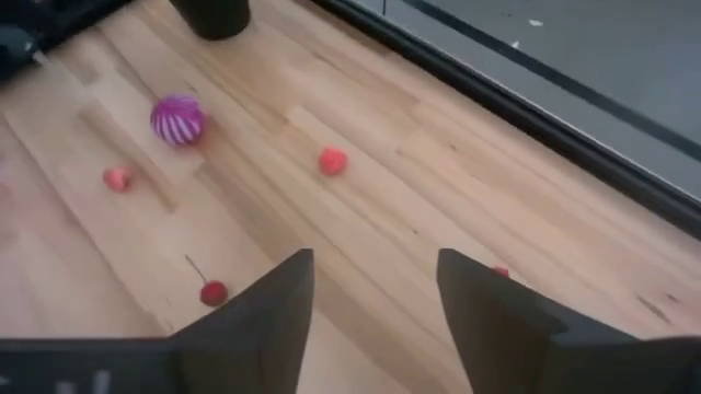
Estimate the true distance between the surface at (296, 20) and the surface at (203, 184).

roughly 26 centimeters

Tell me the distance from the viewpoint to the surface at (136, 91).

roughly 44 centimeters

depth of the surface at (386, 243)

roughly 33 centimeters

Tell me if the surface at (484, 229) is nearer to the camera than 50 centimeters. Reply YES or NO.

YES

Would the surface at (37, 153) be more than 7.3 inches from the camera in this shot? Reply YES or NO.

YES

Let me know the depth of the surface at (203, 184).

roughly 37 centimeters

